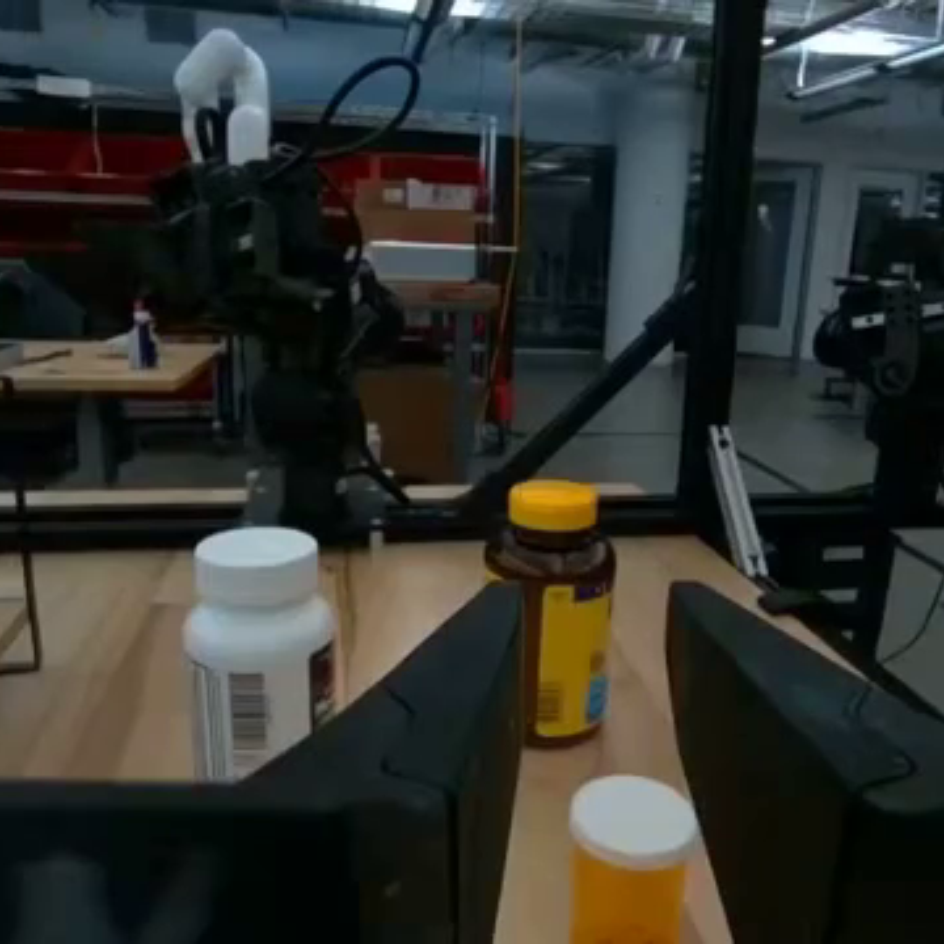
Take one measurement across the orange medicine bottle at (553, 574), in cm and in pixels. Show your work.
Actual size ≈ 14.5 cm
Endpoints: (532, 480), (590, 736)
Size in pixels = √((590 − 532)² + (736 − 480)²) = 262 px
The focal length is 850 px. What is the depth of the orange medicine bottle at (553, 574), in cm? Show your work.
Depth = focal length × actual size / size in pixels = 850 × 14.5 / 262 = 47.0 cm
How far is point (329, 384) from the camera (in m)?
0.714
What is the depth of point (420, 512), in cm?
80.0
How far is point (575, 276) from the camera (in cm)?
493.1
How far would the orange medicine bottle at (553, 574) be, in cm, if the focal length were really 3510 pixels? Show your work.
Depth = focal length × actual size / size in pixels = 3510 × 14.5 / 262 = 194.3 cm
